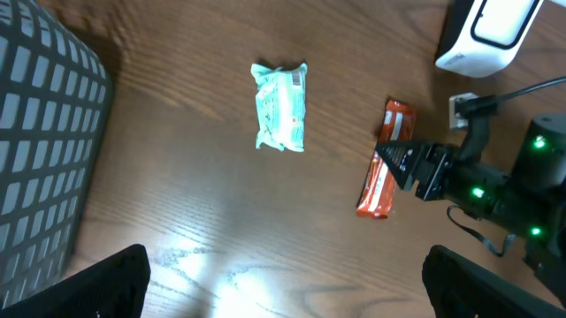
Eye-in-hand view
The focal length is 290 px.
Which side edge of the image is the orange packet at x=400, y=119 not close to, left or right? Left
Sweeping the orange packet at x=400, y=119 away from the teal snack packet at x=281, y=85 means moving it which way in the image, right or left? Right
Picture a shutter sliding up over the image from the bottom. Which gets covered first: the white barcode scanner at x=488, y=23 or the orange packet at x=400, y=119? The orange packet
